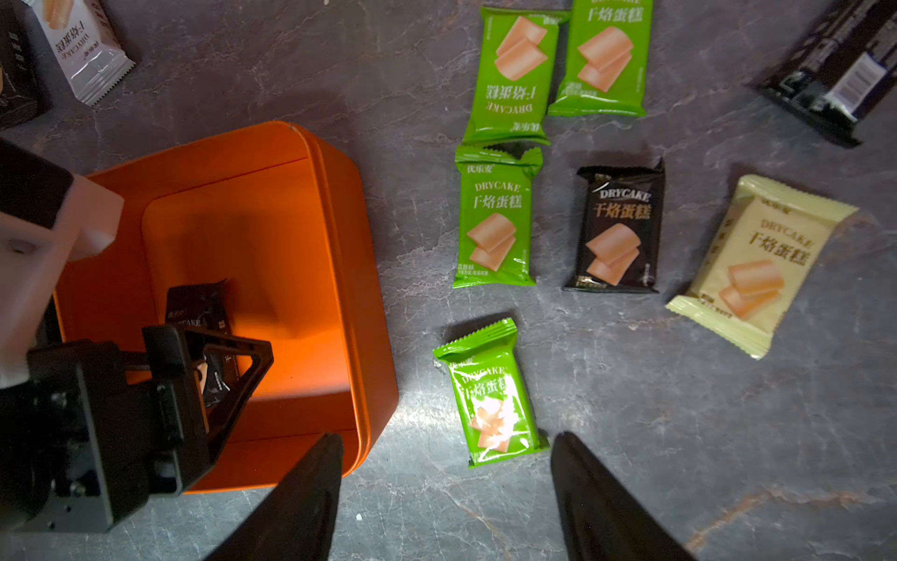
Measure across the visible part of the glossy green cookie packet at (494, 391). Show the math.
Actual span ≈ 4.5 cm
Endpoints: (456, 401), (524, 384)
Span in the image = √((524 - 456)² + (401 - 384)²) = 70 px
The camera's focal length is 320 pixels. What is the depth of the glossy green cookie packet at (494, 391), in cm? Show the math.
Distance from the camera = focal length × actual span / span in the image = 320 × 4.5 / 70 = 20.6 cm
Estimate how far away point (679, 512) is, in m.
0.20
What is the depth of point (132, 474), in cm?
12.2
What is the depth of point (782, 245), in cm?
17.0
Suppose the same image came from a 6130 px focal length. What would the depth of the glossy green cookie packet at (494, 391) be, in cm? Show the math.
Distance from the camera = focal length × actual span / span in the image = 6130 × 4.5 / 70 = 394.1 cm
